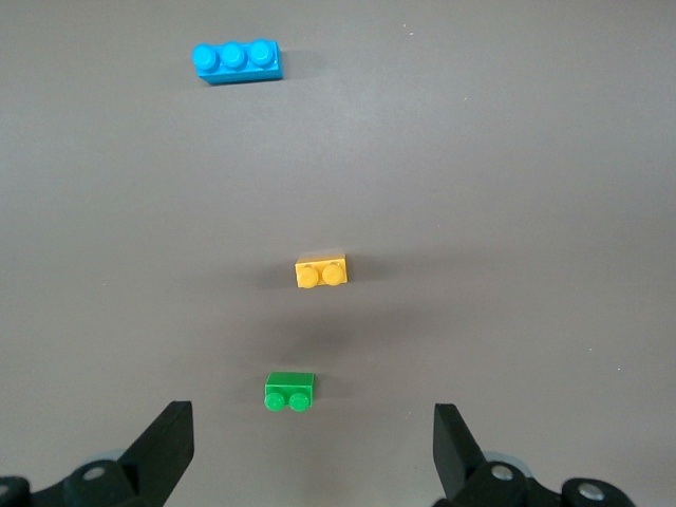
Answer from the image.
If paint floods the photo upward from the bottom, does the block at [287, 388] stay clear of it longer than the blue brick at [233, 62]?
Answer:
No
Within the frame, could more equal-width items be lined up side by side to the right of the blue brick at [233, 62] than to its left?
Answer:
Yes
